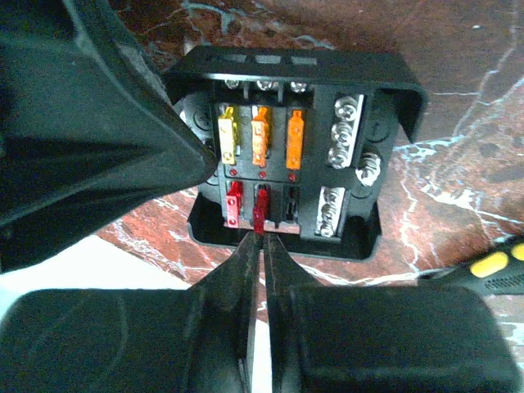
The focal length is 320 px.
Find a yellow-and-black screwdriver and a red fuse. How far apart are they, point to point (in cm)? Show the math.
Yellow-and-black screwdriver: at (495, 273), depth ≈ 16.4 cm
Red fuse: at (233, 196), depth ≈ 13.5 cm
Offset across the image ≈ 13.8 cm
Depth offset = 16.4 - 13.5 = 2.9 cm
Total distance = sqrt(offset across the image^2 + depth offset^2) = sqrt(13.8^2 + 2.9^2) = 14.1 cm
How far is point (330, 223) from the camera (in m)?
0.144
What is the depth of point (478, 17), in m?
0.108
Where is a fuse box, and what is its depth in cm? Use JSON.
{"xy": [299, 124], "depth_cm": 10.9}
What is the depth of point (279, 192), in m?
0.139
